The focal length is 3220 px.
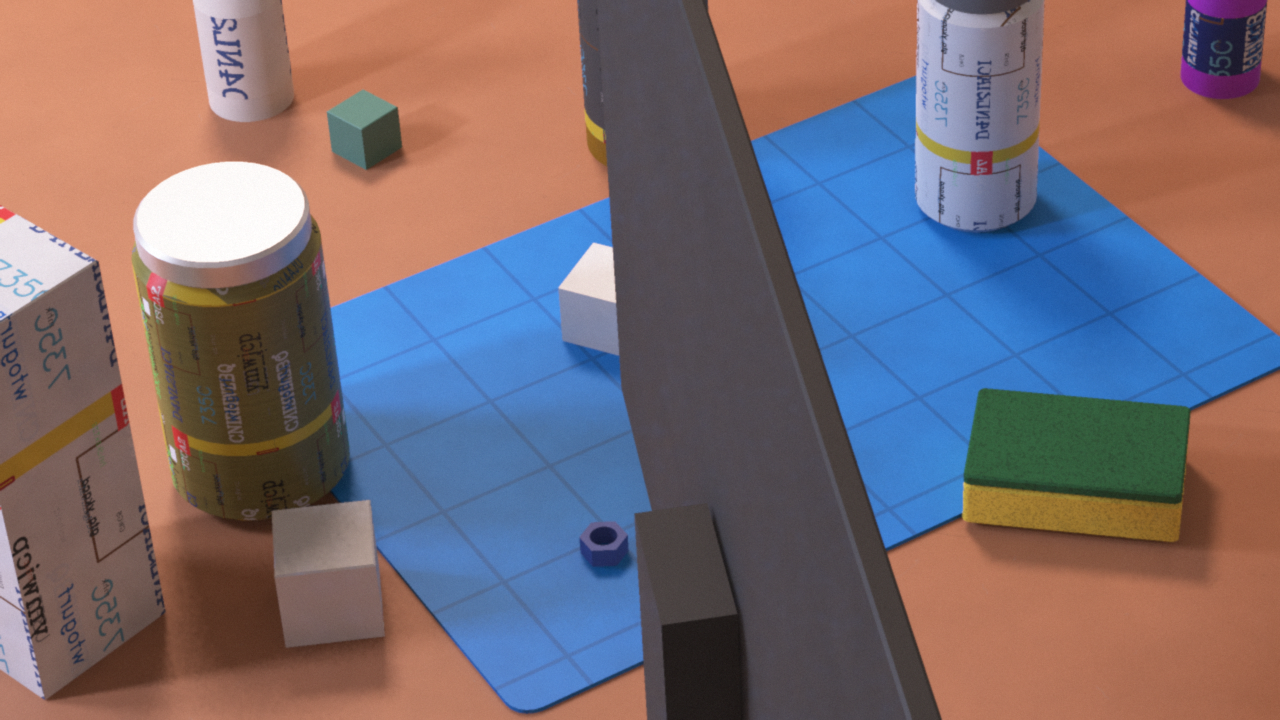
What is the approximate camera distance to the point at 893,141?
171.6 centimetres

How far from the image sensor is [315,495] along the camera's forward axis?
1501 mm

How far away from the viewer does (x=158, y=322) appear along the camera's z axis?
1.437 meters

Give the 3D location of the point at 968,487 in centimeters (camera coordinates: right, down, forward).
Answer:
(15.0, 5.8, 146.6)

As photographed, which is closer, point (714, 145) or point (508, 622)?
point (714, 145)

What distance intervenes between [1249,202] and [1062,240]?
0.104 m

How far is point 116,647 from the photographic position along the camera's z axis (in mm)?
1444

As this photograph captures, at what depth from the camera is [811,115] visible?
1742 millimetres

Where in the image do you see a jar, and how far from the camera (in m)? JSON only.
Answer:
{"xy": [240, 340], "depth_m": 1.428}

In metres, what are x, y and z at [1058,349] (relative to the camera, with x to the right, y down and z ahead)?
(0.205, -0.005, 1.575)

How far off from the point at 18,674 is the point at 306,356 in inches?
7.50

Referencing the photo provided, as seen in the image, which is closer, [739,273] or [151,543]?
[739,273]

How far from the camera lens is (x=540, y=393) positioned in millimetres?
1566

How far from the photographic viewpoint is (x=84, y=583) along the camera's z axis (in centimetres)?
140.9

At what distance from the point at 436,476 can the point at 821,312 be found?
0.719 feet

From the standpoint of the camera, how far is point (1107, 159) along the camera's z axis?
1698 millimetres

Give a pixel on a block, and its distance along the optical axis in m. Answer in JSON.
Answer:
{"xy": [327, 573], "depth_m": 1.414}

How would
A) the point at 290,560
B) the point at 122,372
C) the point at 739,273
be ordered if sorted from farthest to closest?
the point at 122,372 > the point at 290,560 > the point at 739,273

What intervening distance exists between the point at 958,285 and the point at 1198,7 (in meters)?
0.223
